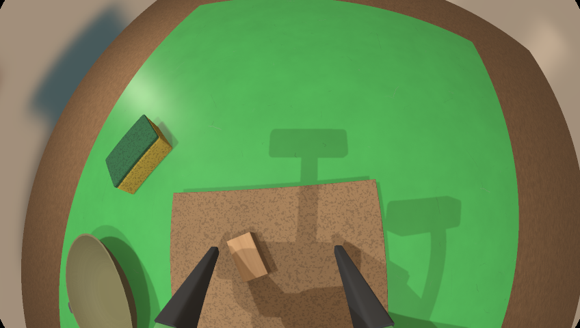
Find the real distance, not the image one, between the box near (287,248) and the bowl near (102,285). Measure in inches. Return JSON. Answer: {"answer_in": 12.1}
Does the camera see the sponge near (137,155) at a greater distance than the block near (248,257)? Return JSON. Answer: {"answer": true}
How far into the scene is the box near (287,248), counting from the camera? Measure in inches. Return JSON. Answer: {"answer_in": 6.7}
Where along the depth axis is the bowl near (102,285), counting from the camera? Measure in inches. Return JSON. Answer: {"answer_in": 7.0}
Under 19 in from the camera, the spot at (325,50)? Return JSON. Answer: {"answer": true}
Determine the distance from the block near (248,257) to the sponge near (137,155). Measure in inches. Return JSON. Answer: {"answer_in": 7.5}
